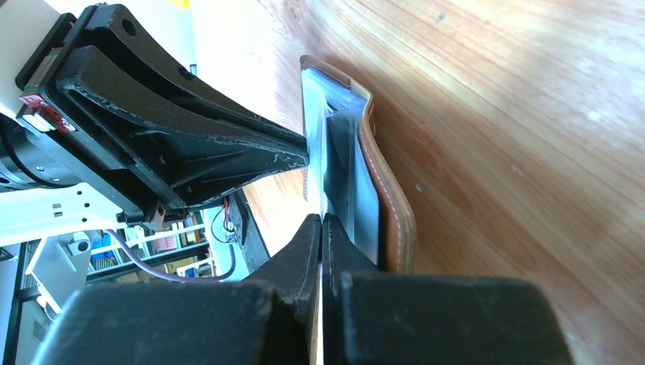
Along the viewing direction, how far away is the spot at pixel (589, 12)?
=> That's 3.0 in.
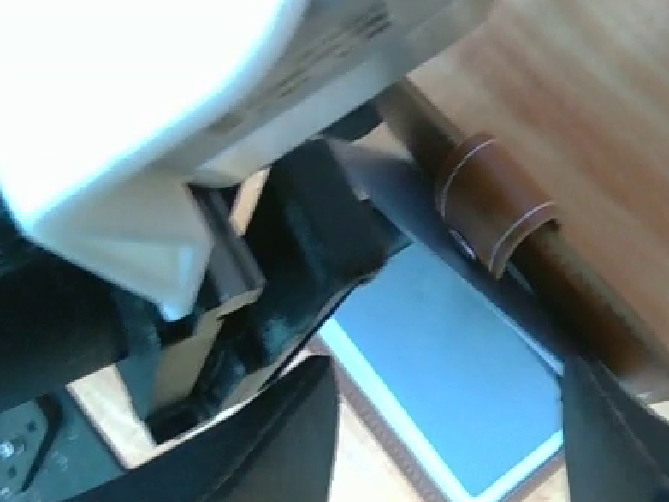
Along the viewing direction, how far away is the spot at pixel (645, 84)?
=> That's 7.4 in.
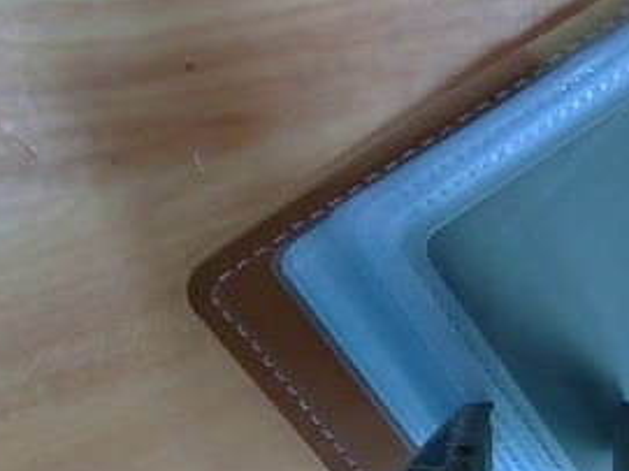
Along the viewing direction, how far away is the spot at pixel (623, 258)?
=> That's 5.7 in.
